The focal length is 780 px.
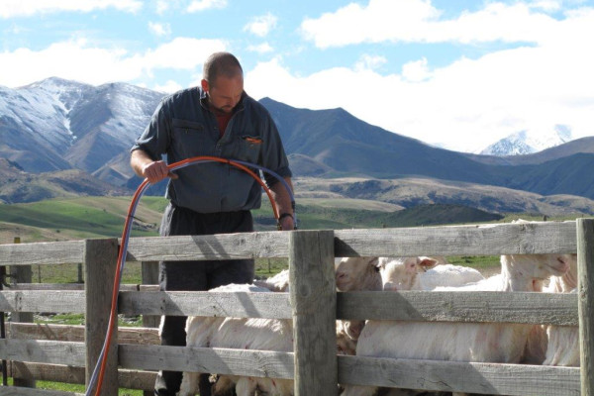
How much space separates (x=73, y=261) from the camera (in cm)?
699

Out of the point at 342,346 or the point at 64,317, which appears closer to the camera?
the point at 342,346

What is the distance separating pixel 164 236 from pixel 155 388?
4.55 ft

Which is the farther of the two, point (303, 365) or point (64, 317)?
point (64, 317)

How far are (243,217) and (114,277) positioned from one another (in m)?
1.31

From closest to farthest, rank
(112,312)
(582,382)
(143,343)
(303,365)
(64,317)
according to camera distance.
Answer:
1. (582,382)
2. (303,365)
3. (112,312)
4. (143,343)
5. (64,317)

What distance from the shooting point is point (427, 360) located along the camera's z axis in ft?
17.1

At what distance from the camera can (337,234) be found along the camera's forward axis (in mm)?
5652

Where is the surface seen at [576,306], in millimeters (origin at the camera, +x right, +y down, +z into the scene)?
(1686, 654, 4680)

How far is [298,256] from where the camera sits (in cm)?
560

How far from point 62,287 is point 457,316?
296 inches

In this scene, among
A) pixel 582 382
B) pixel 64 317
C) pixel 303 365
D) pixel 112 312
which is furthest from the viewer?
pixel 64 317

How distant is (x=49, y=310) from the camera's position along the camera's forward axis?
7.42 metres

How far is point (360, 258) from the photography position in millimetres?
7117

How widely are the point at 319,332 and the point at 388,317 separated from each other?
52 cm

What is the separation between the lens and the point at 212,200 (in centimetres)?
706

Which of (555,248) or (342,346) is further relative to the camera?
(342,346)

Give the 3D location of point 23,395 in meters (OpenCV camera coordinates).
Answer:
(-2.69, 1.94, 7.62)

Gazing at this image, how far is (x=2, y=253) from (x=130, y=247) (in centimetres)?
198

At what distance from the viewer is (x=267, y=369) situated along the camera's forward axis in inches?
233

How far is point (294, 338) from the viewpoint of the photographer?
5.59m

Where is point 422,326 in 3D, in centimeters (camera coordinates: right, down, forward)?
(95, 97, 590)

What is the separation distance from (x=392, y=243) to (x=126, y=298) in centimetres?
273
